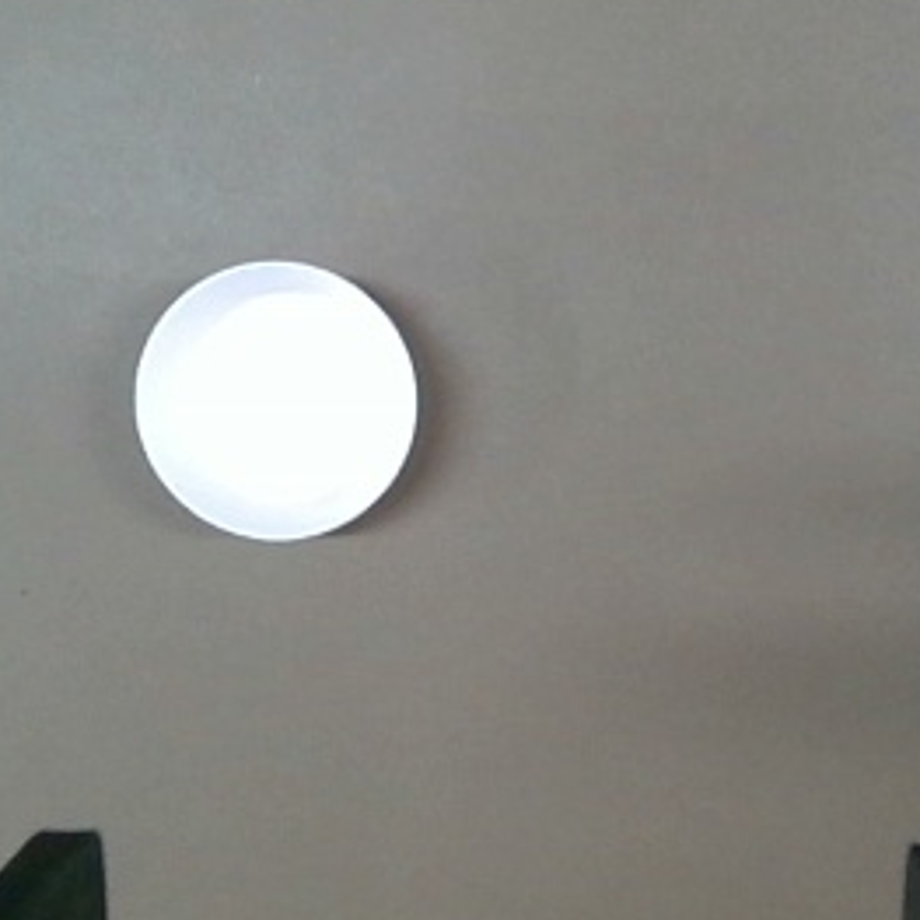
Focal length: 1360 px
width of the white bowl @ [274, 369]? about 12.0 cm
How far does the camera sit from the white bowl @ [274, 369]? about 60.7 cm
